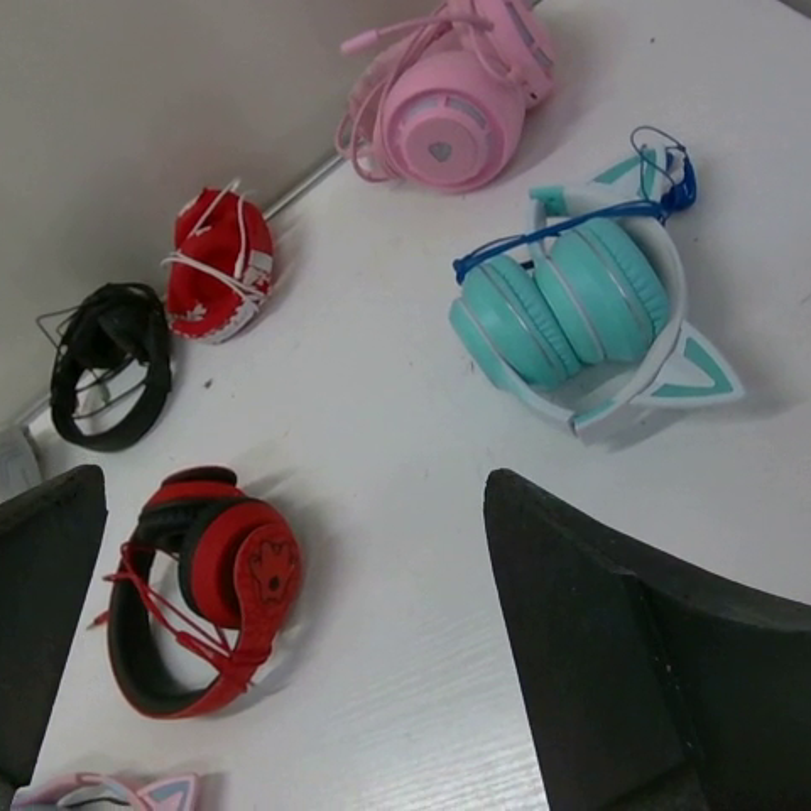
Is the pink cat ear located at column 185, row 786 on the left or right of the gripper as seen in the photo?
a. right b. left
b.

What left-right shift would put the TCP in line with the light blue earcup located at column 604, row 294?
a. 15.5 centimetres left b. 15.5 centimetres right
b.

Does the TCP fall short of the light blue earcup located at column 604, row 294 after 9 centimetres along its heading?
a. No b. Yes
b.

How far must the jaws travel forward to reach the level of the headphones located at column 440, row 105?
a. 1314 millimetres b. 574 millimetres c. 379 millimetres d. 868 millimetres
c.

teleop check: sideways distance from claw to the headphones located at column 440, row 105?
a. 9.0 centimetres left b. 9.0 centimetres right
b.

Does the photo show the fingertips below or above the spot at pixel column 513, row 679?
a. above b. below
a.

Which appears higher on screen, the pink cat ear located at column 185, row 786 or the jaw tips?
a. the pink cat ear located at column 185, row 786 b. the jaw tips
b.

